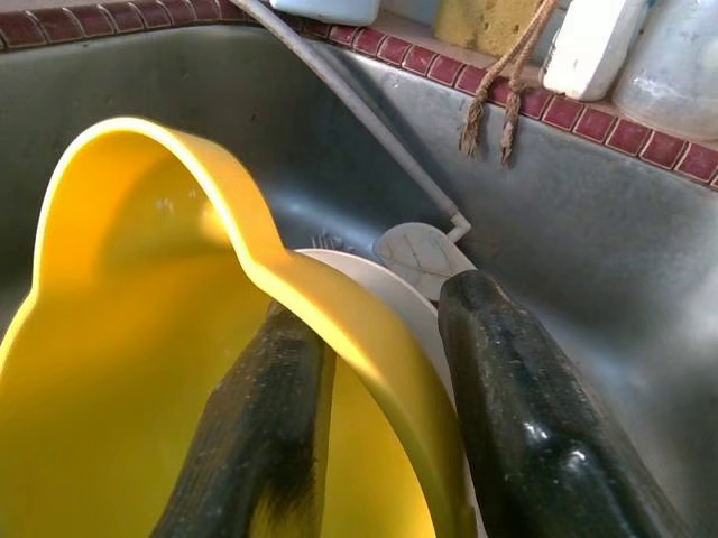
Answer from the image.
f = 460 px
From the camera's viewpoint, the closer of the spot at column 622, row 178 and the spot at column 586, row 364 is the spot at column 622, row 178.
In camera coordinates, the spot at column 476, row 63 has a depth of 307 mm.
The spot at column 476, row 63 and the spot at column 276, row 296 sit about 294 mm from each other.
